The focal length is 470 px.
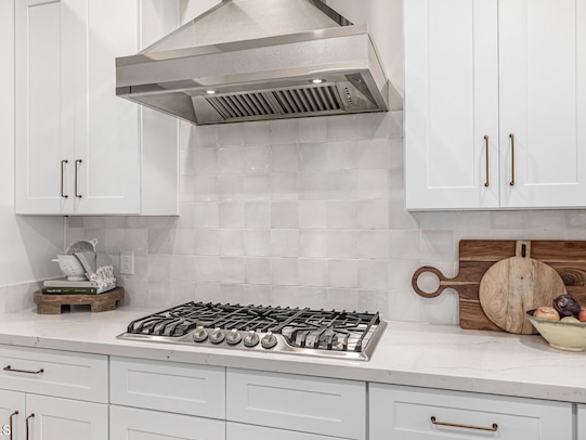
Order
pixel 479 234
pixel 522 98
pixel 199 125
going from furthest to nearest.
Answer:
1. pixel 199 125
2. pixel 479 234
3. pixel 522 98

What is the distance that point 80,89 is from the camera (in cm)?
209

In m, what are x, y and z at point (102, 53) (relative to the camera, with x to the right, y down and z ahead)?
(-0.85, -0.74, 2.06)

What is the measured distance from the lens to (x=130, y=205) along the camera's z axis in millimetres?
2040

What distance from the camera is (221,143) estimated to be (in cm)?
224

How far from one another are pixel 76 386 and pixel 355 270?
121 cm

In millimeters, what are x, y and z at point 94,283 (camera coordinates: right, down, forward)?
(-954, 305, 2218)

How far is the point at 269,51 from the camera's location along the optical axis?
1555 mm

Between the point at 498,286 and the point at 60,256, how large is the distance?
200 centimetres

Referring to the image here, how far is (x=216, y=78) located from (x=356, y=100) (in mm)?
597

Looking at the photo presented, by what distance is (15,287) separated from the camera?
221 centimetres

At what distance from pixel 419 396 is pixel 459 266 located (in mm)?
710

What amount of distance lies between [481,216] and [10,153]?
7.05 ft

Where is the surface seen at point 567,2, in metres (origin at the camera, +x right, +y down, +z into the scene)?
(0.88, -0.70, 1.52)

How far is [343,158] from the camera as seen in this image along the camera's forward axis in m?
2.07

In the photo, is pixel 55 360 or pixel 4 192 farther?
pixel 4 192

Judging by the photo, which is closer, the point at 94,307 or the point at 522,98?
the point at 522,98

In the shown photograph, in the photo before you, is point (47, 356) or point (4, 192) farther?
point (4, 192)

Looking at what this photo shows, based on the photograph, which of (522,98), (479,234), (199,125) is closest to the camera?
(522,98)

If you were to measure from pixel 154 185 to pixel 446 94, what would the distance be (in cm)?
130

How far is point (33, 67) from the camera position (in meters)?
2.16

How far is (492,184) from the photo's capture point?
161 centimetres

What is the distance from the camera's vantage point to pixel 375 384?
1.41 meters
